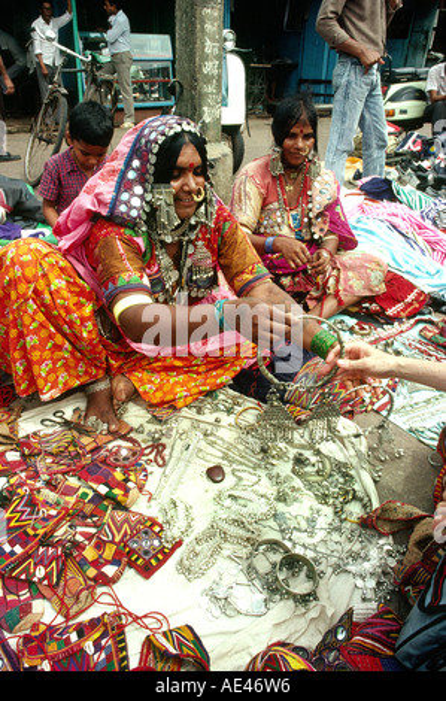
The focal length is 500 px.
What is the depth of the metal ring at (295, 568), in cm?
179.3
